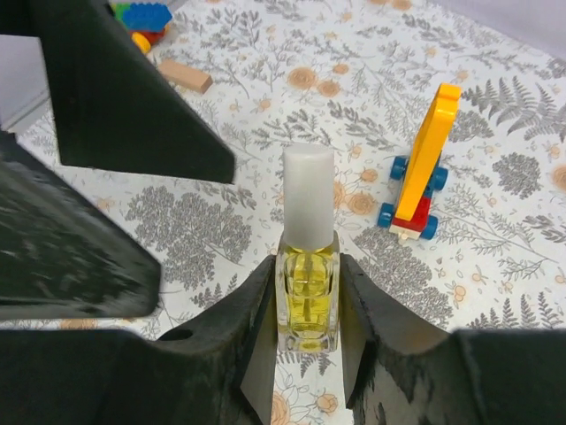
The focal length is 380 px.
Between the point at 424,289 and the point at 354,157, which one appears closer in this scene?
the point at 424,289

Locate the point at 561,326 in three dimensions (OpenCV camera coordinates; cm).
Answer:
(28.1, 11.5, 36.2)

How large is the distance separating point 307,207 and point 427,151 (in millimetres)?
225

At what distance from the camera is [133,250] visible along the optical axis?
7.9 centimetres

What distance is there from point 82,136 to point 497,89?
514mm

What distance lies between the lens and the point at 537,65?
0.506m

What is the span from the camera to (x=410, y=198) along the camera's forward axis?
0.347 m

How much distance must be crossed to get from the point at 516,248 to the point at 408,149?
0.550ft

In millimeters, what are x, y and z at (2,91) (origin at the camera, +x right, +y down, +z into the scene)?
(-398, -172, 571)

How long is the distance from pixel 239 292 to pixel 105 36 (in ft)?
0.362

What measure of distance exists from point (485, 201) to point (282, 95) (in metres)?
0.290

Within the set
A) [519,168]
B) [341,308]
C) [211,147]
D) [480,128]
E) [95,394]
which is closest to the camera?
[95,394]

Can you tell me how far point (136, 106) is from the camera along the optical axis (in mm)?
156

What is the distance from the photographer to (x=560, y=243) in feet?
1.303

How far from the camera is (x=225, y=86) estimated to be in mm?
530

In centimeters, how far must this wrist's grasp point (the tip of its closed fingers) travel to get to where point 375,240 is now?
28.5

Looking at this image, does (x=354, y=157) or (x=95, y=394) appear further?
(x=354, y=157)

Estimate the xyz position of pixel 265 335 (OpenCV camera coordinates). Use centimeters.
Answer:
(-0.4, 3.1, 9.6)

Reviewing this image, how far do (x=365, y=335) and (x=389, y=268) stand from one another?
34.5 cm

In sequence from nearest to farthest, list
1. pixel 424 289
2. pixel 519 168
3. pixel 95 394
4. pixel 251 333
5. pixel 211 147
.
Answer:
1. pixel 95 394
2. pixel 251 333
3. pixel 211 147
4. pixel 424 289
5. pixel 519 168

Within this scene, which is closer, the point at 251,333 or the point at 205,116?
the point at 251,333

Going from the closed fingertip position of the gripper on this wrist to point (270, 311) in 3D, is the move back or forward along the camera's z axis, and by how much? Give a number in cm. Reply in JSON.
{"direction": "back", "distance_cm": 4.4}

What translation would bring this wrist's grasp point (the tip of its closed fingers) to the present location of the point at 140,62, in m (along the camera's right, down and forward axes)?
(-0.064, -0.077, 0.001)

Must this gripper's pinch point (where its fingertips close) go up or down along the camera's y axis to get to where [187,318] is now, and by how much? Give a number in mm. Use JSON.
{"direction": "down", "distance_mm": 89}

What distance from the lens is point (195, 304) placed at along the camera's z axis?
1.333ft

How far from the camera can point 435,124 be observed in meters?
0.284

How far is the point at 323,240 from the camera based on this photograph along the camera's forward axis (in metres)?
0.118
